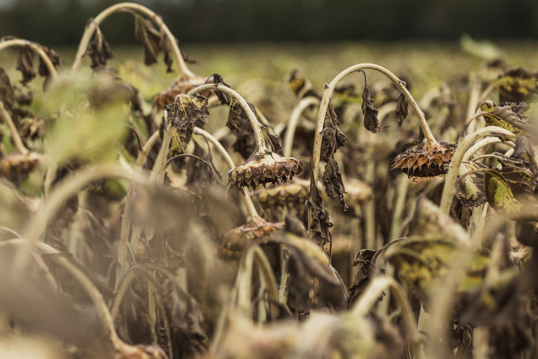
Measured point to point, pixel (32, 300) and the thick green stem near (327, 100) are 0.64m apart.
Measured point to point, the dried brown leaf near (26, 64) and the withered leaf near (319, 218) are 0.94m apart.
Measured point to point, the drooping leaf near (432, 264) and the curved sunflower stem near (62, 198) are 0.54m apart.
